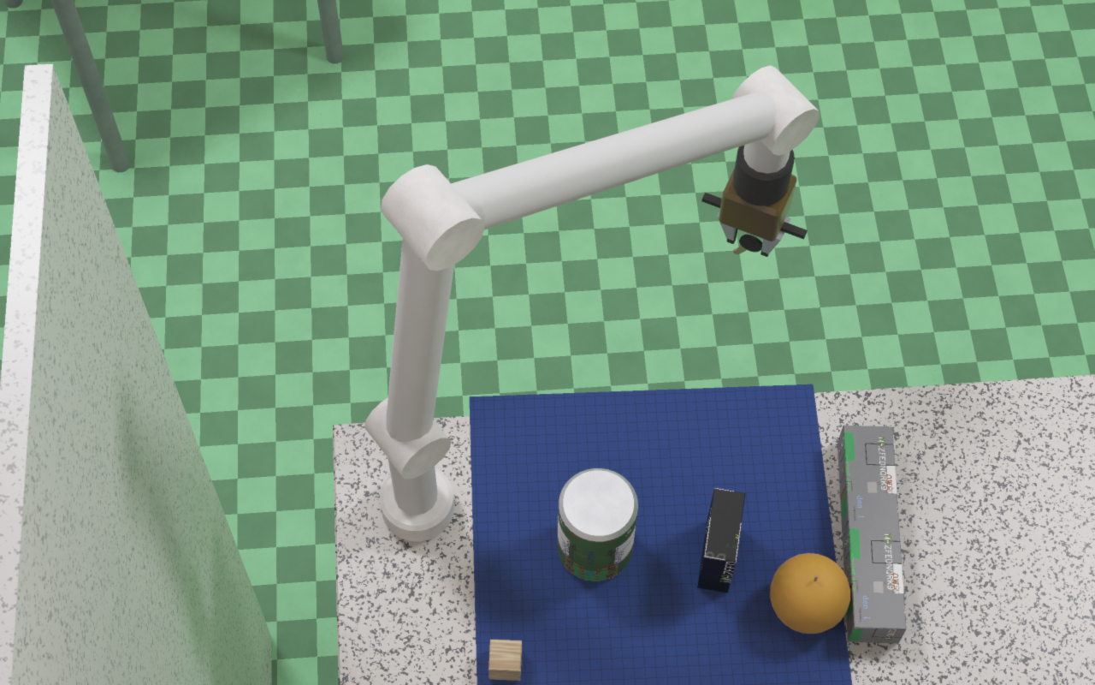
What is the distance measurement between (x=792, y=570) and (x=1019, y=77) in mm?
1420

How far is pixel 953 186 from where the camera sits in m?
2.742

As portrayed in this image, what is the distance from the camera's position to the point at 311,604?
2.411 m

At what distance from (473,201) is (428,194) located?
4.0 cm

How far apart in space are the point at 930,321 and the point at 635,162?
4.149ft

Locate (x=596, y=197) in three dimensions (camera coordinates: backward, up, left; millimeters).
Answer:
(-2727, 221, -75)

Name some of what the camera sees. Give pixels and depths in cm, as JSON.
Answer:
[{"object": "box", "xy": [721, 540], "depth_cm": 167.7}]

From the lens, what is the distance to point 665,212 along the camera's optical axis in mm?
2715

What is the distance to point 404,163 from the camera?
2.754m

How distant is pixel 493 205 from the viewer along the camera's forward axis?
137.0cm

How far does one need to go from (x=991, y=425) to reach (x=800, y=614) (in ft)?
1.038

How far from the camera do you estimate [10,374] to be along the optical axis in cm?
117.6

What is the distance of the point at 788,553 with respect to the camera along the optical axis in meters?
1.759

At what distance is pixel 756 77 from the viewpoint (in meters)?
1.594

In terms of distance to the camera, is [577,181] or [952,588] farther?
[952,588]

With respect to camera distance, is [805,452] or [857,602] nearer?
[857,602]

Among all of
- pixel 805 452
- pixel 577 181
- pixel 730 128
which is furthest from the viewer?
pixel 805 452

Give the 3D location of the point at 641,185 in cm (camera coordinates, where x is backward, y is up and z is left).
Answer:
(-273.8, 24.0, -14.3)
